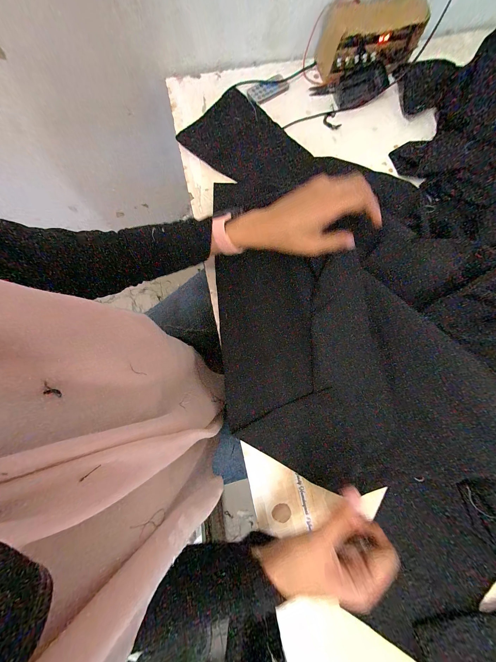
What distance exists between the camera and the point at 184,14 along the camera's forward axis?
0.34 meters

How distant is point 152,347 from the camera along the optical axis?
21.6 centimetres

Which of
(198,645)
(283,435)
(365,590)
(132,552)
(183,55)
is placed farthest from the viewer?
(198,645)

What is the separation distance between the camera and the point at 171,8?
0.32 m

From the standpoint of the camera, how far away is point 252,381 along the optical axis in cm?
40.4

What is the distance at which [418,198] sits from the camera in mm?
389

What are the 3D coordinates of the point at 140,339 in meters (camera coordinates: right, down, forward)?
(-0.096, 0.008, 0.201)

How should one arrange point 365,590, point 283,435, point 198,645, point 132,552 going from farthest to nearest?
point 198,645 → point 283,435 → point 365,590 → point 132,552

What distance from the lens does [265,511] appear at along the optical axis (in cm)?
32.1

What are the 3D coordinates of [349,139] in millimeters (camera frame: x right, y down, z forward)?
(197, -369, 436)

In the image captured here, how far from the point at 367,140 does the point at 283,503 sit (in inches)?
25.46

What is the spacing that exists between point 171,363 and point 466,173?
55.9 cm

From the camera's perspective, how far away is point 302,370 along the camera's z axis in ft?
1.30

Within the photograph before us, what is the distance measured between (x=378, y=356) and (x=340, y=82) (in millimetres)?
524

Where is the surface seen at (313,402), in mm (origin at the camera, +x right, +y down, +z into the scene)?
(110, 121, 381)

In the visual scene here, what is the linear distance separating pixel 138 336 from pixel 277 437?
28.2 centimetres

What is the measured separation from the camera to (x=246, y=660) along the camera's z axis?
61.6 centimetres

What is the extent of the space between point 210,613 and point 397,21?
154.8cm

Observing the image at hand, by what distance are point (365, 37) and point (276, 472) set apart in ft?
2.46

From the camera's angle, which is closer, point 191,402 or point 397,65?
point 191,402

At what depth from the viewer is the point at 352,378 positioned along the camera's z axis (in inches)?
14.93

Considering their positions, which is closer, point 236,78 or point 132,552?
point 132,552
